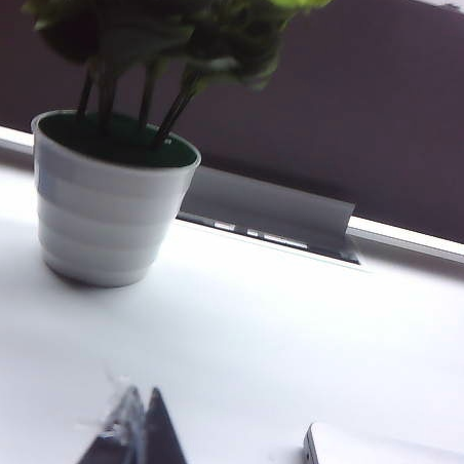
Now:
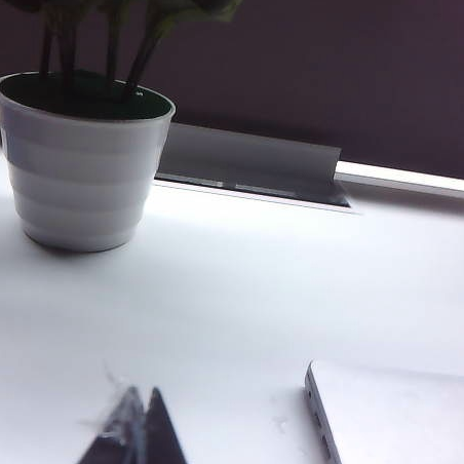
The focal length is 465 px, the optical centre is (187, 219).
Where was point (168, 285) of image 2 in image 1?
[177, 328]
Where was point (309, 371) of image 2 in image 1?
[309, 432]
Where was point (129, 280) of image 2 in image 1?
[140, 319]
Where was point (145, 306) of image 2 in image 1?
[153, 347]
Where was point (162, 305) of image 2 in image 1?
[169, 348]
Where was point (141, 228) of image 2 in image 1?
[155, 267]
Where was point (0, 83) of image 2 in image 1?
[40, 121]
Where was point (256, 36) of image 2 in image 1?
[281, 91]
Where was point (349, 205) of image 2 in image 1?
[358, 262]
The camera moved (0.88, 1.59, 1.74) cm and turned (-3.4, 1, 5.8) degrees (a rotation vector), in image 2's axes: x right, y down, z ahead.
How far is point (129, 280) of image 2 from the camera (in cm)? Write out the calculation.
In image 1: (140, 319)
Lens distortion: small
Without the rotation = (140, 319) rotated by (3.4, -1, -5.8) degrees = (141, 295)
Shift in y = 295 - 280 = 15 px
Pixels from centre = 295 - 219 = 76 px
Depth = (focal length * move down - pixels from centre * move ahead) / shift = (465 * 1.59 - 76 * 1.74) / 15 = (739.35 - 132.24) / 15 = 607.11 / 15 = 40.5 cm
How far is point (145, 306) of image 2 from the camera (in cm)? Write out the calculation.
In image 1: (153, 347)
Lens distortion: small
Without the rotation = (153, 347) rotated by (3.4, -1, -5.8) degrees = (157, 321)
Shift in y = 321 - 306 = 15 px
Pixels from centre = 321 - 219 = 102 px
Depth = (focal length * move down - pixels from centre * move ahead) / shift = (465 * 1.59 - 102 * 1.74) / 15 = (739.35 - 177.48) / 15 = 561.87 / 15 = 37.5 cm
